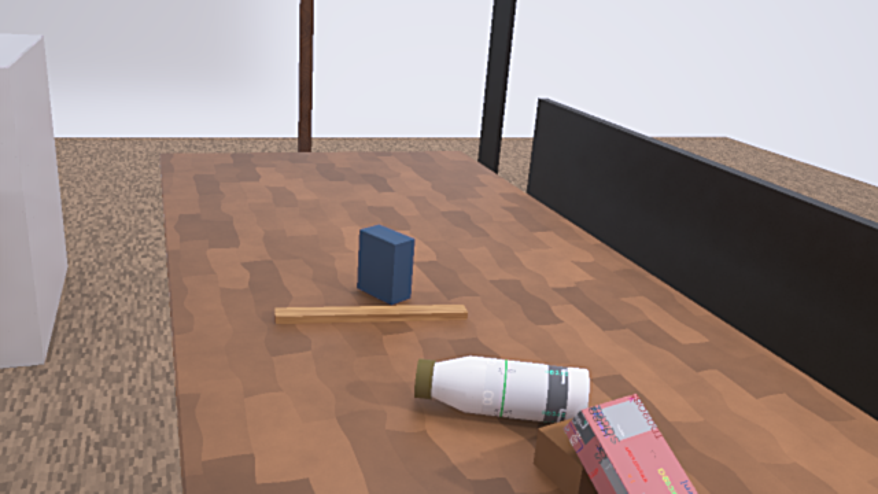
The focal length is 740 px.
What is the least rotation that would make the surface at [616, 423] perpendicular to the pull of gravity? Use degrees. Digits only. 31
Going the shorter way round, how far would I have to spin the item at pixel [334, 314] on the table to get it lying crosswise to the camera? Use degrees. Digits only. 12
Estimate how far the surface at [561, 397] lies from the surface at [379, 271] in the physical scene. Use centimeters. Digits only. 26.2
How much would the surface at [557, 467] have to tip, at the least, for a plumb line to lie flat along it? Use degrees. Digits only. 0
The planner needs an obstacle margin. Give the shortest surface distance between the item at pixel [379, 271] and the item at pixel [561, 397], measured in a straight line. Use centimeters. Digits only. 16.0
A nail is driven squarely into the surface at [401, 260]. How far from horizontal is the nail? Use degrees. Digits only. 0
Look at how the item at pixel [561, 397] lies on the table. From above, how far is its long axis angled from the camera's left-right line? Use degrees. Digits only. 5
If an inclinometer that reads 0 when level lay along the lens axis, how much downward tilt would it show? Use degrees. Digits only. 20
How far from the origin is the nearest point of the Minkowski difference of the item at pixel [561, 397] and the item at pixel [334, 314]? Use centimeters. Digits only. 12.6
